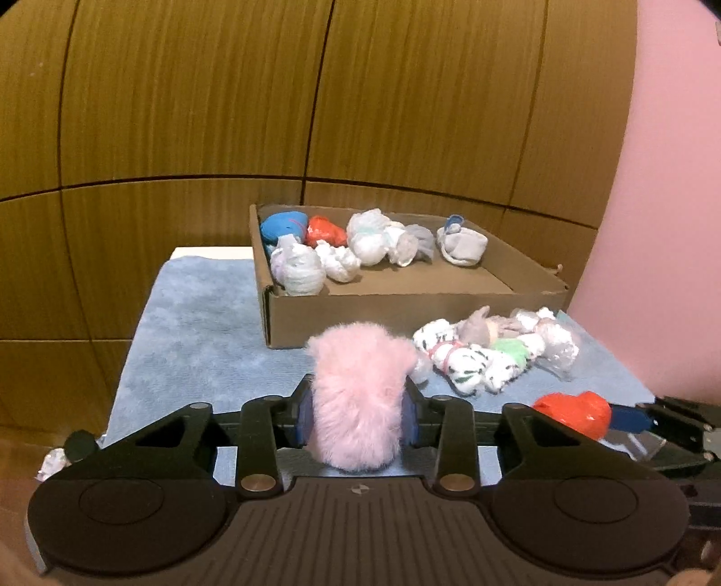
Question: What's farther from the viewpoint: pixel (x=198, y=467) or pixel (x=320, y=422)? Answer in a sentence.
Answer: From the camera's viewpoint, the farther of pixel (x=198, y=467) and pixel (x=320, y=422) is pixel (x=320, y=422).

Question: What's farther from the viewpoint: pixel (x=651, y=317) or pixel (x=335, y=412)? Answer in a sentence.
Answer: From the camera's viewpoint, the farther of pixel (x=651, y=317) and pixel (x=335, y=412) is pixel (x=651, y=317).

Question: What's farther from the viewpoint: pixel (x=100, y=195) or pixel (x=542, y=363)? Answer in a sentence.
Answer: From the camera's viewpoint, the farther of pixel (x=100, y=195) and pixel (x=542, y=363) is pixel (x=100, y=195).

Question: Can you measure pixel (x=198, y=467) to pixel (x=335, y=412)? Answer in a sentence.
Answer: The vector from pixel (x=198, y=467) to pixel (x=335, y=412) has a length of 6.8 centimetres.

